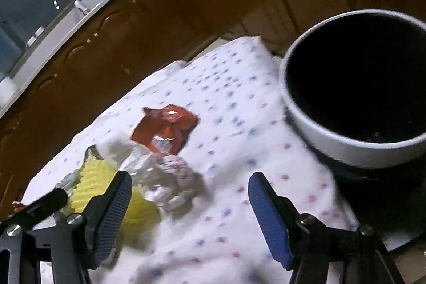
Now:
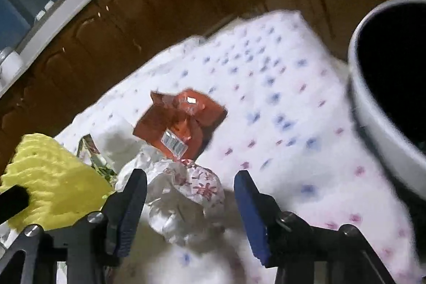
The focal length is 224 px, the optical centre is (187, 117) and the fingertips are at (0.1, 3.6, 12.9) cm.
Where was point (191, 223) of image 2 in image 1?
[171, 192]
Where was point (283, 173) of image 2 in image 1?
[234, 153]
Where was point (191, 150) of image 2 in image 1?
[174, 147]
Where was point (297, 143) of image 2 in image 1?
[244, 132]
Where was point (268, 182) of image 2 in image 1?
[223, 160]
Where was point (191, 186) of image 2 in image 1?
[167, 165]
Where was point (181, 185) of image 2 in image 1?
[160, 164]
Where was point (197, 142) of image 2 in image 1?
[178, 141]
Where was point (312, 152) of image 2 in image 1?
[254, 137]
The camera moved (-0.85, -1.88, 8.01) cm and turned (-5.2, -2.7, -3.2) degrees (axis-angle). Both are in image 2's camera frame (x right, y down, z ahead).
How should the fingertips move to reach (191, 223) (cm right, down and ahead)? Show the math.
Match in image 1: (171, 192)
Lens distortion: too large to triangulate
Depth ≈ 13.0 cm
Right of the camera ≈ 0.3 cm
Down from the camera ≈ 6.7 cm
From the fingertips = (right, down, depth) - fingertips = (0.3, 6.7, 13.0) - (0.1, 3.6, 12.9) = (0.2, 3.1, 0.1) cm
Between the fingers? no
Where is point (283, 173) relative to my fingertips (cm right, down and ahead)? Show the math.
Match in image 1: (234, 153)
Lens distortion: too large to triangulate
Depth ≈ 13.5 cm
Right of the camera ≈ 6.4 cm
Down from the camera ≈ 3.7 cm
From the fingertips = (right, down, depth) - fingertips = (6.4, 3.7, 13.5) - (0.1, 3.6, 12.9) = (6.3, 0.1, 0.6) cm
Between the fingers? no
